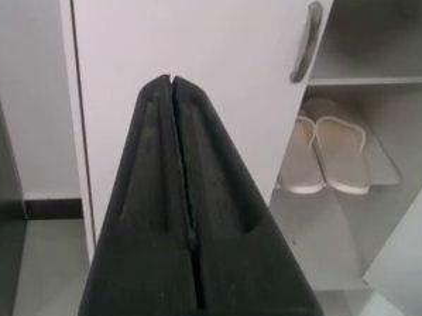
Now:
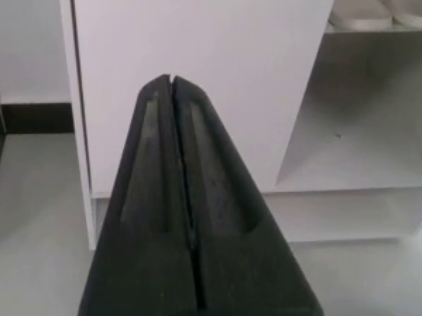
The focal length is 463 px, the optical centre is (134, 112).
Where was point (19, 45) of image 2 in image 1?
[41, 159]
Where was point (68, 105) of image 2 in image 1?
[79, 198]
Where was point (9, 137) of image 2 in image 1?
[30, 223]
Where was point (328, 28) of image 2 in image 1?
[277, 186]
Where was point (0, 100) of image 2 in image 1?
[24, 196]
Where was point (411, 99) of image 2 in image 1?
[352, 212]
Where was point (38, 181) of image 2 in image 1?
[56, 265]
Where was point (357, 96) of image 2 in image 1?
[312, 203]
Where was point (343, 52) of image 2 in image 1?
hidden
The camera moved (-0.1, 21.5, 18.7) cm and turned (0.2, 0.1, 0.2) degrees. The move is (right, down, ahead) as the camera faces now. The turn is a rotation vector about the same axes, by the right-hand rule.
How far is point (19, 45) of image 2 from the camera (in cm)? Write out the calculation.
Match in image 1: (41, 159)
Lens distortion: small
Without the rotation = (41, 159) rotated by (-0.2, -0.1, -0.2) degrees = (40, 161)
Shift in y = 161 - 45 = 116 px
Pixels from centre = 161 - 112 = 49 px
Depth = (focal length * move down - pixels from centre * move ahead) / shift = (463 * 21.5 - 49 * 18.7) / 116 = (9954.5 - 916.3) / 116 = 9038.2 / 116 = 77.9 cm
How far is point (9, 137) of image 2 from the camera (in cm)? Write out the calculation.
Match in image 1: (30, 223)
Lens distortion: small
Without the rotation = (30, 223) rotated by (-0.2, -0.1, -0.2) degrees = (29, 225)
Shift in y = 225 - 137 = 88 px
Pixels from centre = 225 - 112 = 113 px
Depth = (focal length * move down - pixels from centre * move ahead) / shift = (463 * 21.5 - 113 * 18.7) / 88 = (9954.5 - 2113.1) / 88 = 7841.4 / 88 = 89.1 cm
